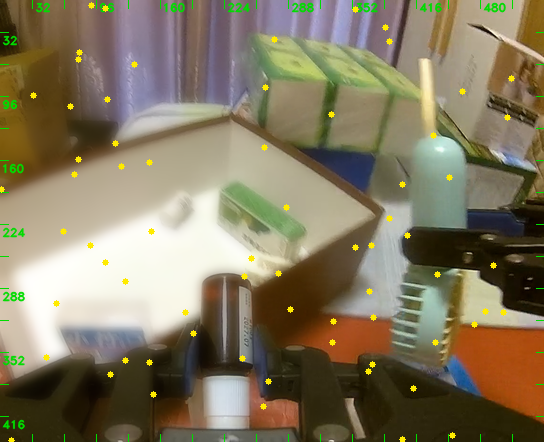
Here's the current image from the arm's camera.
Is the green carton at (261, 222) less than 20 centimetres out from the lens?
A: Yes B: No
B: No
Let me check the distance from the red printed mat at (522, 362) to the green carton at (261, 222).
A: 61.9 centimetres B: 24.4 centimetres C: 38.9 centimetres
C: 38.9 centimetres
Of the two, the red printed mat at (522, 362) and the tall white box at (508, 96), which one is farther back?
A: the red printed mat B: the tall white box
B: the tall white box
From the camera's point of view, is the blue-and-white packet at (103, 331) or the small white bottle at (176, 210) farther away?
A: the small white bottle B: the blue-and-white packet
A: the small white bottle
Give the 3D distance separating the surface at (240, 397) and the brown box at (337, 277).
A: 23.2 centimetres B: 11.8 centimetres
A: 23.2 centimetres
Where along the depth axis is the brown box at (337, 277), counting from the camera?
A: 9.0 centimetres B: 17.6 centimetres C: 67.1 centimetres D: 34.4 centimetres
D: 34.4 centimetres
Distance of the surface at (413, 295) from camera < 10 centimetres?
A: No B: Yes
A: No
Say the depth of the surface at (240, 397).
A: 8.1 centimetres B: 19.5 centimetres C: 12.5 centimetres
C: 12.5 centimetres
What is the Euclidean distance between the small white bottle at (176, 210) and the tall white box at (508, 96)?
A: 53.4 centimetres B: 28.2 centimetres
A: 53.4 centimetres
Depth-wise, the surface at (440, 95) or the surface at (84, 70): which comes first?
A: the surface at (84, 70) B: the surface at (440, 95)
B: the surface at (440, 95)
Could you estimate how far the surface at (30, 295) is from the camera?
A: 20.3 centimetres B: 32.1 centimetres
B: 32.1 centimetres
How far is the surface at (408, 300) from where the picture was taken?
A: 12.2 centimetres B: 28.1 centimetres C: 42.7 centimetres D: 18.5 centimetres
D: 18.5 centimetres
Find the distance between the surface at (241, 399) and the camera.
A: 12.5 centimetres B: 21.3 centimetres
A: 12.5 centimetres
